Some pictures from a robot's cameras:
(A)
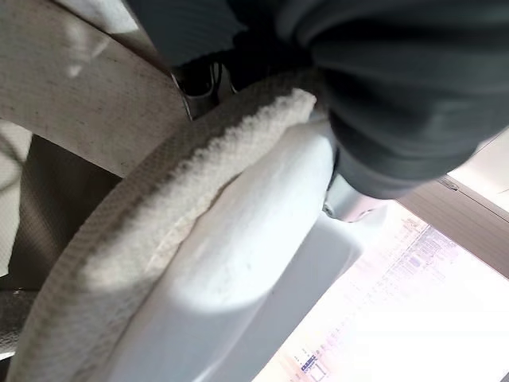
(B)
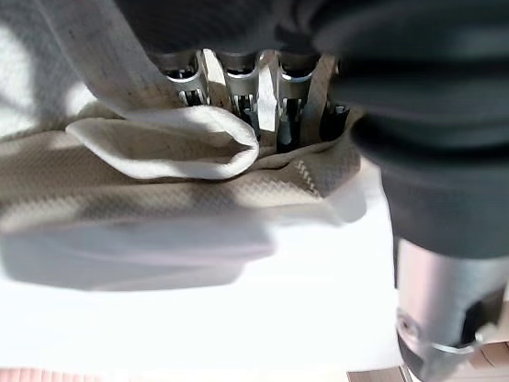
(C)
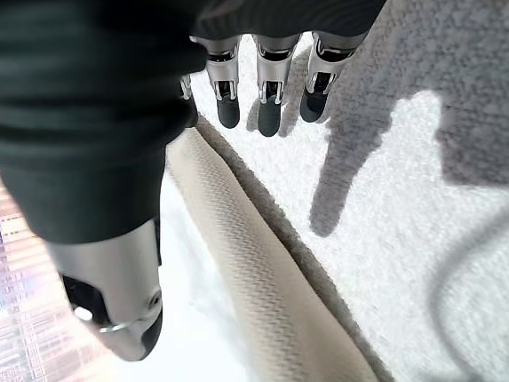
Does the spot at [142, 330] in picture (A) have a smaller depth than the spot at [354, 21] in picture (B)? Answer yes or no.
no
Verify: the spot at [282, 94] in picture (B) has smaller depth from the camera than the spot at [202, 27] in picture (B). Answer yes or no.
no
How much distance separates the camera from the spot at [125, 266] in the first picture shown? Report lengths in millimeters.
65
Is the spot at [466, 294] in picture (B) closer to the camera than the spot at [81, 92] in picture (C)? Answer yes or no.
no
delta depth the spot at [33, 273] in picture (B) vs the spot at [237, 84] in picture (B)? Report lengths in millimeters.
41
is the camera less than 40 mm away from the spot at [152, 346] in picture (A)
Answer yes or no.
no
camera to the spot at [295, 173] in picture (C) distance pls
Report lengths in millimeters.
180
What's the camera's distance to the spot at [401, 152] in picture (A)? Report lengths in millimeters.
63
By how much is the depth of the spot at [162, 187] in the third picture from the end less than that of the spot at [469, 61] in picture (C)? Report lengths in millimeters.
42
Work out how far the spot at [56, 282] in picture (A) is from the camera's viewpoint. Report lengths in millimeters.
63
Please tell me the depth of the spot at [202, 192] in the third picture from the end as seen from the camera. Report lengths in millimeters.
69
